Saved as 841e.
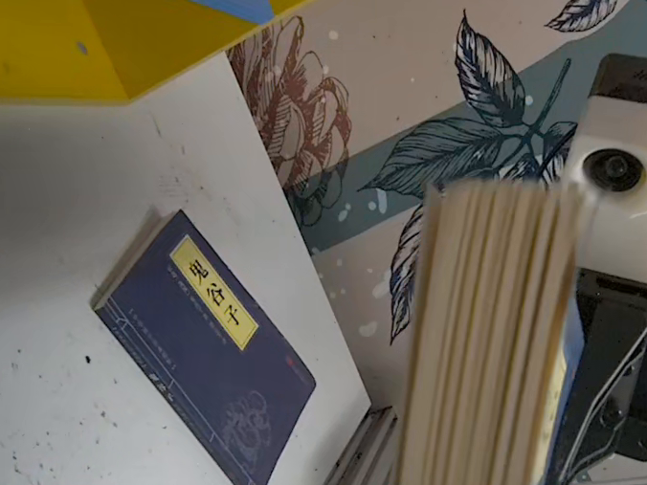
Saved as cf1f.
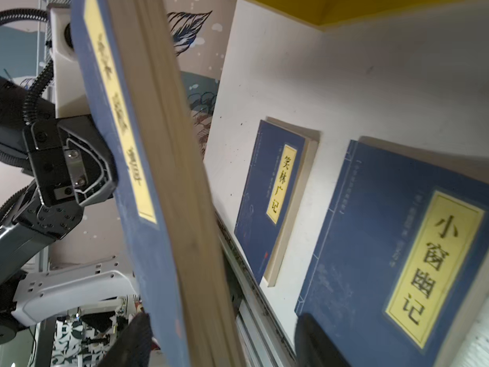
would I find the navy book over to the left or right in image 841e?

Left.

